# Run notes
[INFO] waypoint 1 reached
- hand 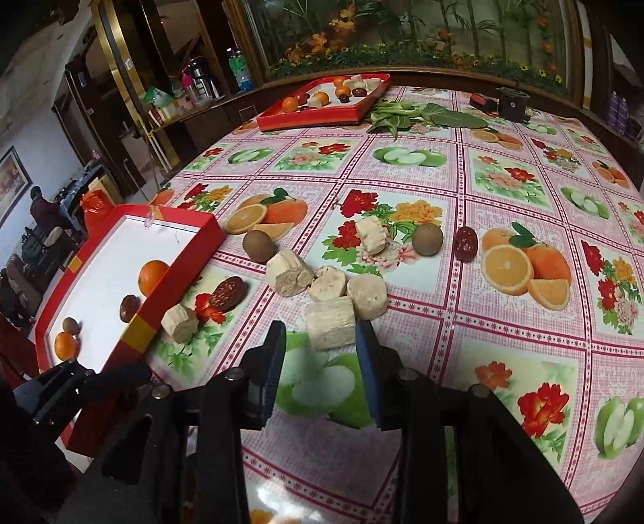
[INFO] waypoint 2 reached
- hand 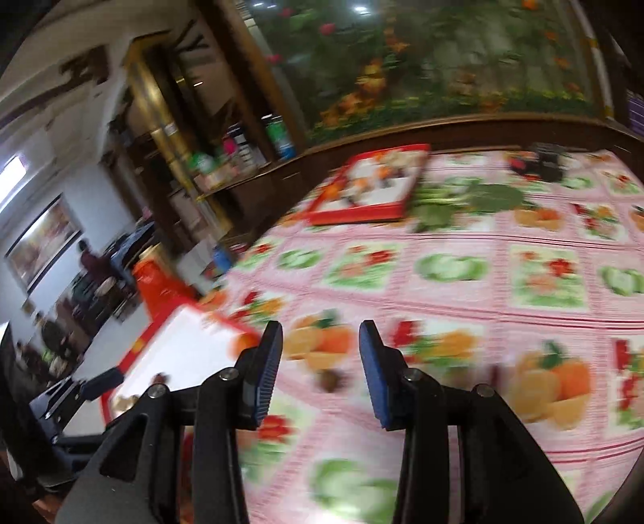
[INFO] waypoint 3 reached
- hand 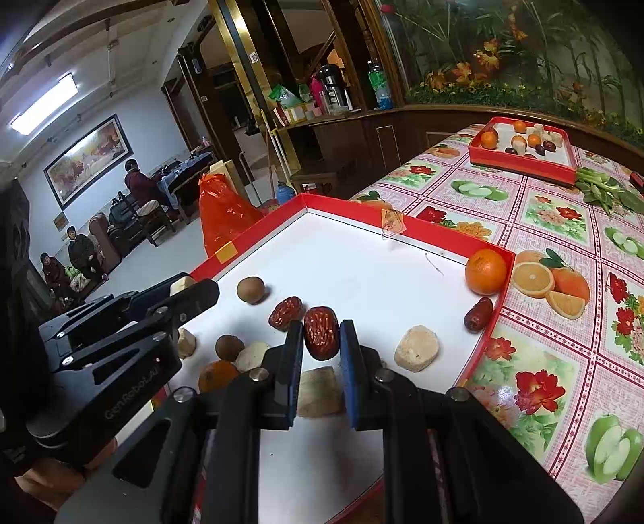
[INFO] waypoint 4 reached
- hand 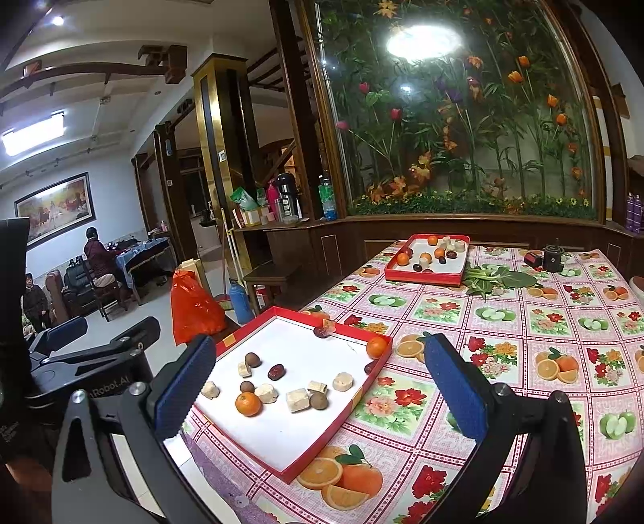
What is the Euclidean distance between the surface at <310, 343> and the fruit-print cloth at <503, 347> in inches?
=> 13.2 in.
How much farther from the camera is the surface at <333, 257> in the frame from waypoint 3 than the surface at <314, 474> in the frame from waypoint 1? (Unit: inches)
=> 5.9 in.
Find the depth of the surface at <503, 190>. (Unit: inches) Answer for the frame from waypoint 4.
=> 43.2 in.
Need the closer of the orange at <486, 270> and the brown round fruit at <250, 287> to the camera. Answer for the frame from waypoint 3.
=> The orange.
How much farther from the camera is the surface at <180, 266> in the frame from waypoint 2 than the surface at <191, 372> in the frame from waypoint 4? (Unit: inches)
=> 119.6 in.
